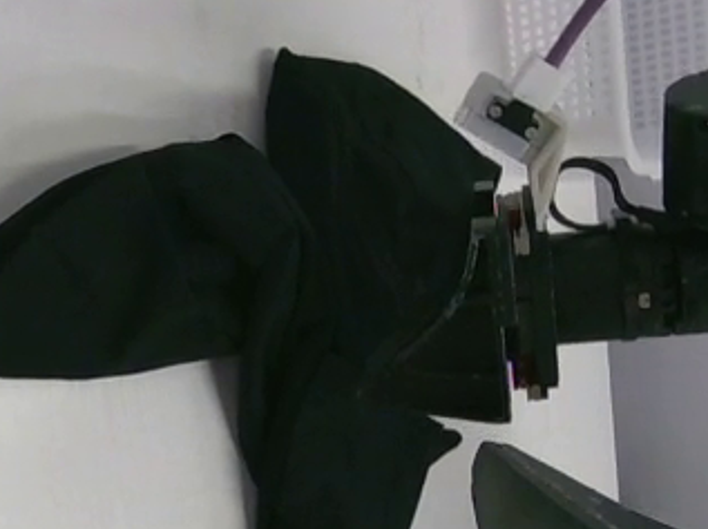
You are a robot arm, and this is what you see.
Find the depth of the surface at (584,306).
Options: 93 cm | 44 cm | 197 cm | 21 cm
44 cm
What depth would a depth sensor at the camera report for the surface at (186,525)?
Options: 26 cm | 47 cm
47 cm
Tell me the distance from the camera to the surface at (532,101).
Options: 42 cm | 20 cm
42 cm
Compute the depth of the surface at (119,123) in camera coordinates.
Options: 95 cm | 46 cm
46 cm
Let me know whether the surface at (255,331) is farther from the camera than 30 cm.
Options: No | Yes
Yes
